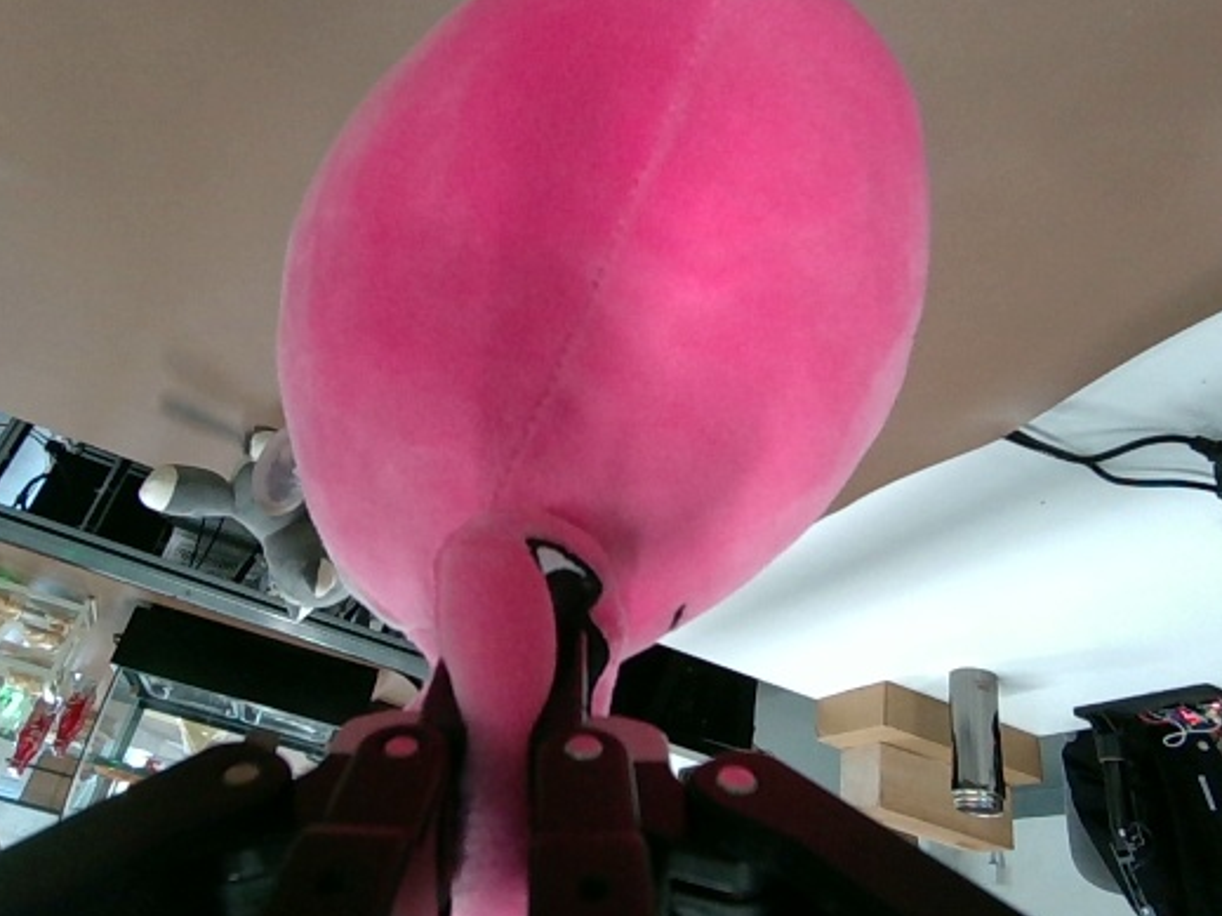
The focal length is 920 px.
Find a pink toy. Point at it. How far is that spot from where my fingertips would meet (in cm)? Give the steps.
Where the fingertips would meet: at (514, 720), depth ~ 16.4 cm
Pink toy: at (608, 248), depth ~ 17.1 cm
Ahead = object depth - fingertip depth = 17.1 - 16.4 = 0.7 cm
Right of the fingertips ~ 1.7 cm
Down from the fingertips ~ -8.6 cm
Straight-line distance = sqrt(ahead**2 + right**2 + down**2) = sqrt(0.7**2 + 1.7**2 + (-8.6)**2) = 8.8 cm
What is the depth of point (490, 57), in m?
0.190
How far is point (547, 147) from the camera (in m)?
0.179
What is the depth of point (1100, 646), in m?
1.075
